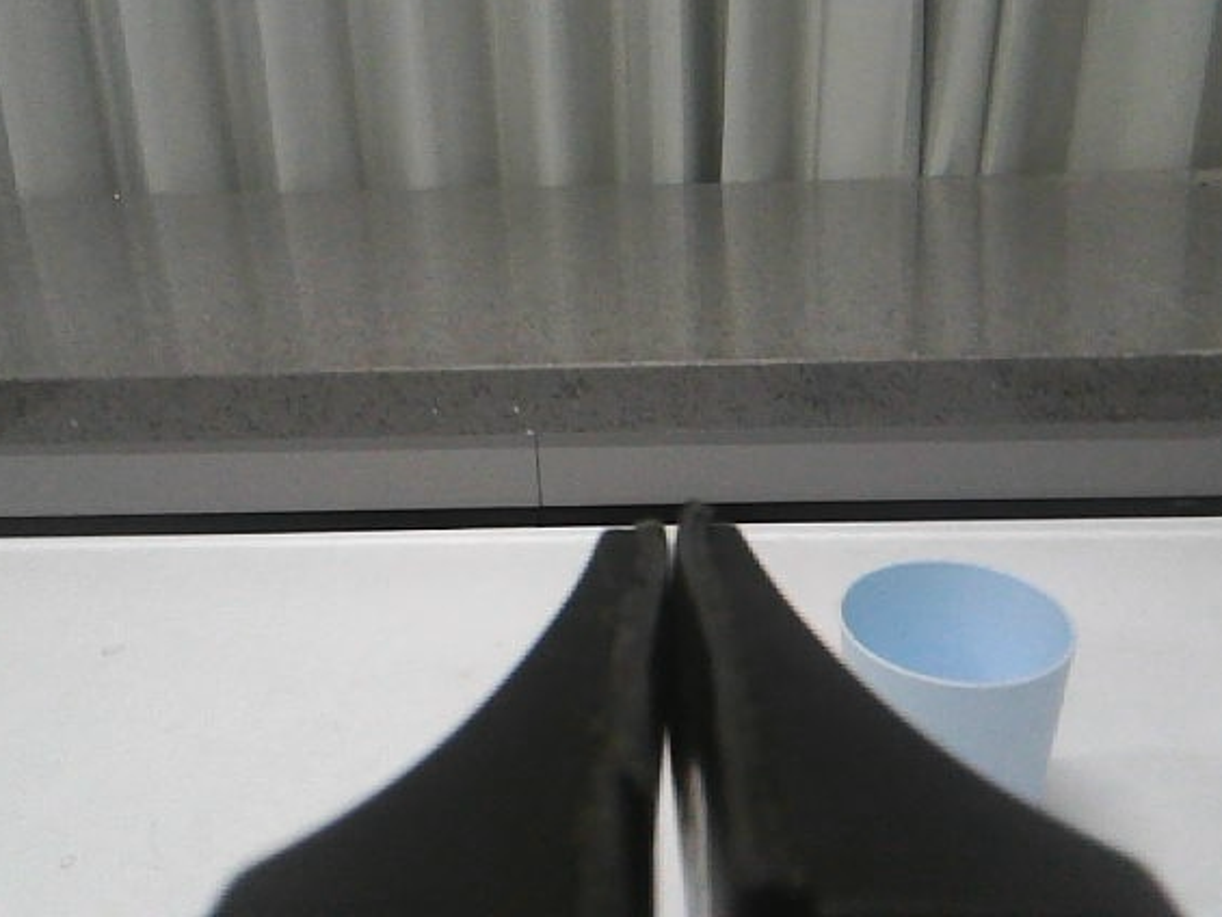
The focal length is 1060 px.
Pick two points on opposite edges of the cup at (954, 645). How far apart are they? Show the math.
Actual size ≈ 7.8 cm
Edges: (857, 582), (1059, 713)
Size in the image = √((1059 − 857)² + (713 − 582)²) = 241 px
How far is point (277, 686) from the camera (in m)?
0.469
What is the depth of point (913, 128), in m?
1.135
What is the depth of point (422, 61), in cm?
111.1
